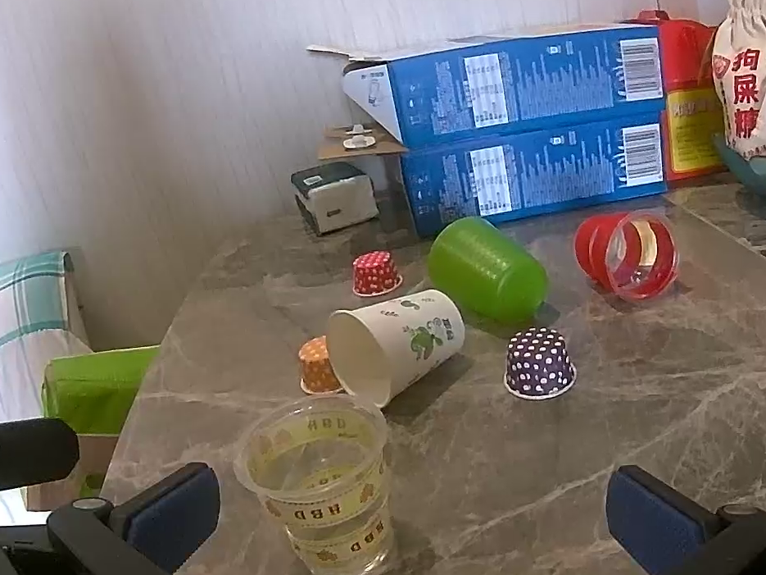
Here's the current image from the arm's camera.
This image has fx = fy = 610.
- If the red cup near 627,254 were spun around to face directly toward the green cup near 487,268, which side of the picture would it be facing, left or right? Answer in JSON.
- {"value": "left"}
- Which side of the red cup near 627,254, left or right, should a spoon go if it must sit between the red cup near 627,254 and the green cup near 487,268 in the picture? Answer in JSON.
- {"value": "left"}
